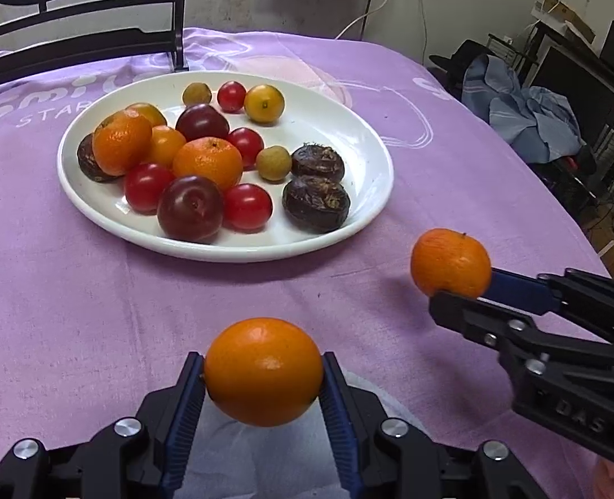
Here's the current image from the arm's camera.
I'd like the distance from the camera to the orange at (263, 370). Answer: approx. 9.5 centimetres
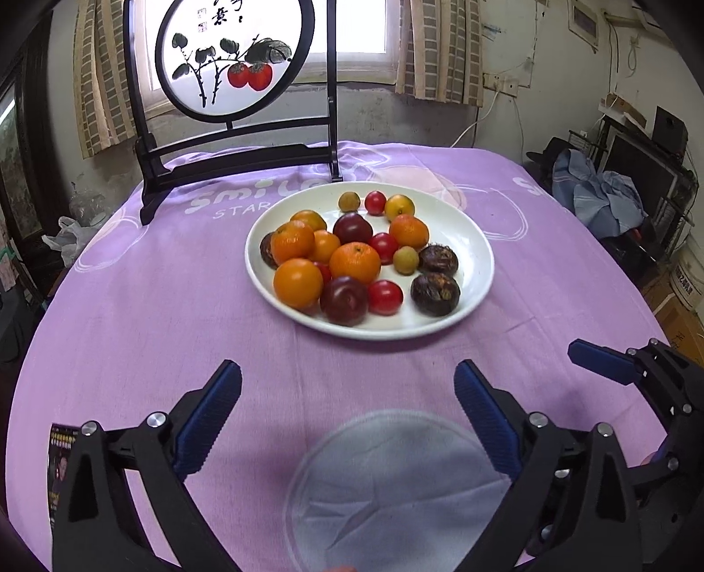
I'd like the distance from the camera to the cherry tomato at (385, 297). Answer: approx. 21.9 centimetres
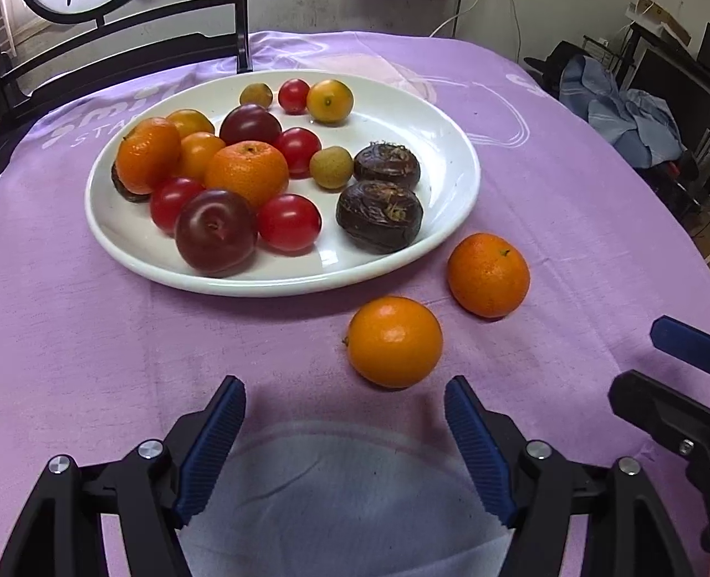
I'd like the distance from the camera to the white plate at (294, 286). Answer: approx. 12.5 centimetres
